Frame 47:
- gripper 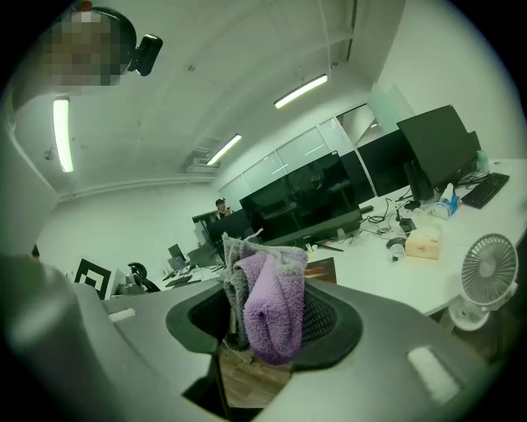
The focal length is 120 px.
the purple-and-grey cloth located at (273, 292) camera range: 7 cm
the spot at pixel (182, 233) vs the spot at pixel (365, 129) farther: the spot at pixel (182, 233)
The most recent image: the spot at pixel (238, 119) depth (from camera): 293 cm
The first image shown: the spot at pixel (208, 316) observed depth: 6 cm
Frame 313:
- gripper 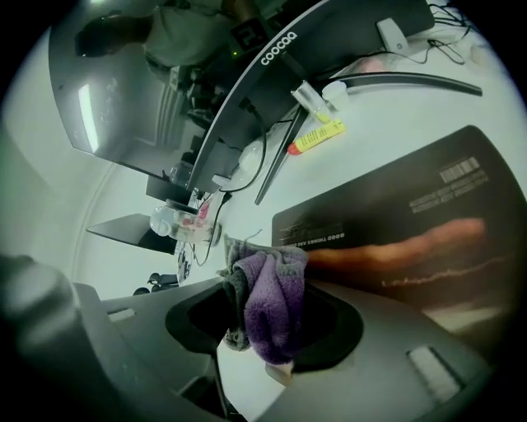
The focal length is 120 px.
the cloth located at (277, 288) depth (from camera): 7 cm
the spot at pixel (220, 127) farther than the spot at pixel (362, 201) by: 6 cm
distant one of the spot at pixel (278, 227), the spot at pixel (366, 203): the spot at pixel (278, 227)
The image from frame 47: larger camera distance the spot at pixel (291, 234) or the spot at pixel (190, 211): the spot at pixel (190, 211)
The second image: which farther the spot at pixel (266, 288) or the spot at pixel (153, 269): the spot at pixel (153, 269)
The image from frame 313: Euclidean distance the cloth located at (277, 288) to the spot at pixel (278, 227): 9 cm
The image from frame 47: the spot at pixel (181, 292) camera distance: 6 cm
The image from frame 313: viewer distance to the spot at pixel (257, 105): 16 cm
